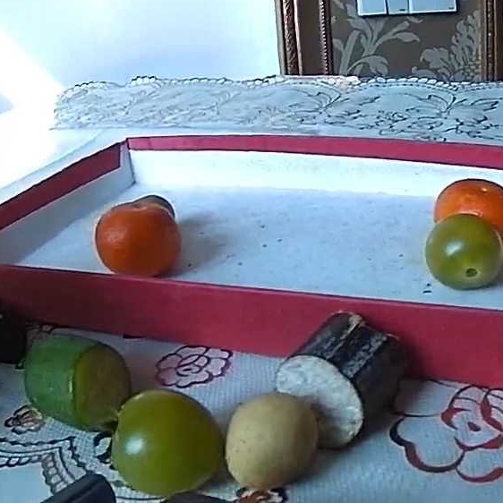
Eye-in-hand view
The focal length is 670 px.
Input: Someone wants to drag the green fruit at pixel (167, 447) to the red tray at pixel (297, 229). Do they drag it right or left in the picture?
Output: right
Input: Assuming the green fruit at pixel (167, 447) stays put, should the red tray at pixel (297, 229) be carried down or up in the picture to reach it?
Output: down
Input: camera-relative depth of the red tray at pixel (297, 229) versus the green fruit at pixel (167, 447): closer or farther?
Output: farther
